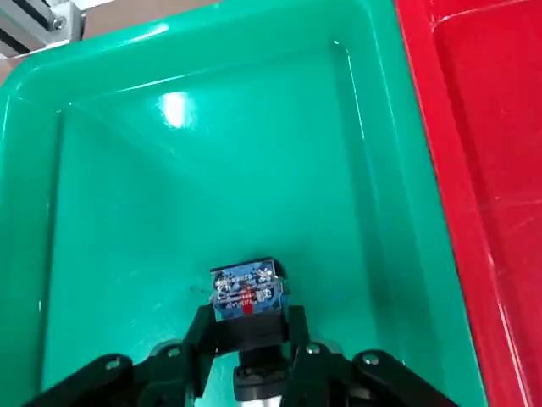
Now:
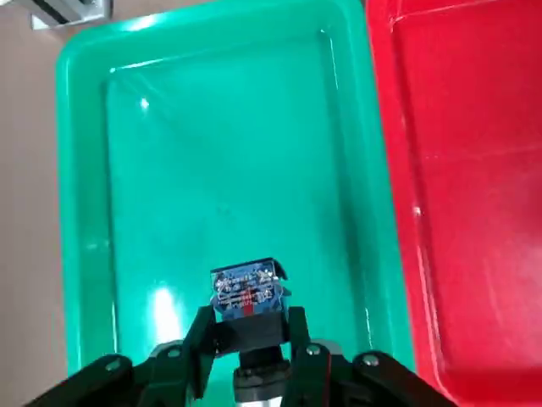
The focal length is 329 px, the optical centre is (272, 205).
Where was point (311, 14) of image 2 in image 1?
[320, 19]
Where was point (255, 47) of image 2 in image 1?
[249, 67]
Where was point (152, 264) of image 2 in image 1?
hidden
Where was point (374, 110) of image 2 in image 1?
[419, 135]
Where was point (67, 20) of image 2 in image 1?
[27, 49]
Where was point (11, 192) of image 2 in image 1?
out of view
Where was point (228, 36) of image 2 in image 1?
[214, 54]
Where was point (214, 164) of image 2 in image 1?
[192, 218]
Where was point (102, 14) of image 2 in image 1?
[69, 40]
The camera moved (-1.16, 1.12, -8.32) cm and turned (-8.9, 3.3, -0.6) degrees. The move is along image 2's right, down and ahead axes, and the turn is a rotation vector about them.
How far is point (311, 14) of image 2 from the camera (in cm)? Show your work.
Same point in image 1: (320, 19)
Lens distortion: small
Corrected for the turn = (320, 19) rotated by (8.9, -3.3, 0.6) degrees = (307, -53)
Parallax in y = -53 - 14 = -67 px
Pixels from centre = -53 - 205 = -258 px
Depth = (focal length * move down - pixels from centre * move ahead) / parallax = (329 * 1.12 - (-258) * (-8.32)) / (-67) = (368.48 - 2146.56) / (-67) = -1778.08 / (-67) = 26.5 cm
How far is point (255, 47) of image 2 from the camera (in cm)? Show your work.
Same point in image 1: (249, 67)
Lens distortion: small
Corrected for the turn = (249, 67) rotated by (8.9, -3.3, 0.6) degrees = (229, 1)
Parallax in y = 1 - 47 = -46 px
Pixels from centre = 1 - 205 = -204 px
Depth = (focal length * move down - pixels from centre * move ahead) / parallax = (329 * 1.12 - (-204) * (-8.32)) / (-46) = (368.48 - 1697.28) / (-46) = -1328.8 / (-46) = 28.9 cm
